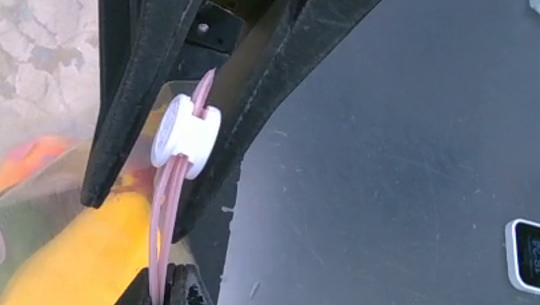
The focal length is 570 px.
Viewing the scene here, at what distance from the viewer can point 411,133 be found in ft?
2.122

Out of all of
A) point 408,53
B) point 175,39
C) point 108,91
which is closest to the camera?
point 175,39

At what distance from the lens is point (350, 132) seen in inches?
23.97

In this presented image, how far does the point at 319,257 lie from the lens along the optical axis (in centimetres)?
53.8

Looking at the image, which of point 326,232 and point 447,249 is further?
point 447,249

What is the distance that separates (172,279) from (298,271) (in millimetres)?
407

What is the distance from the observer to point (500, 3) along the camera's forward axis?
804 millimetres

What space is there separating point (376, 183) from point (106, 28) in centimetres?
47.5

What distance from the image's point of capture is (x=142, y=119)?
0.417ft

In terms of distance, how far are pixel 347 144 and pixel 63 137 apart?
0.933 ft

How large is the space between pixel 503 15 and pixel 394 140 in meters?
0.291

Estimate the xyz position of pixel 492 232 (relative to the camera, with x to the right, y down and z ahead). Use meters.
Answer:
(0.238, 0.087, 0.645)

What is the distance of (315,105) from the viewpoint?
0.603 metres

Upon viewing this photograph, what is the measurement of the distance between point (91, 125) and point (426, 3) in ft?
1.491

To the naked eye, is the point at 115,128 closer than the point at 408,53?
Yes

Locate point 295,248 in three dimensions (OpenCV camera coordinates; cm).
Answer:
(2.2, 8.8, 53.0)

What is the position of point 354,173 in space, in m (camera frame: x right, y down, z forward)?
(0.082, 0.022, 0.591)

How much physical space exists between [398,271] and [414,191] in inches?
3.63

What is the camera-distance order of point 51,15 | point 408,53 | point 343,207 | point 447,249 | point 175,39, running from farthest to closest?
point 408,53 → point 447,249 → point 343,207 → point 51,15 → point 175,39

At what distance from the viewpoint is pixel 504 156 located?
69.8 cm

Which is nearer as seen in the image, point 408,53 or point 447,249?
point 447,249

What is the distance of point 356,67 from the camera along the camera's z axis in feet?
2.128

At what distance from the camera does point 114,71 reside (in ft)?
0.491
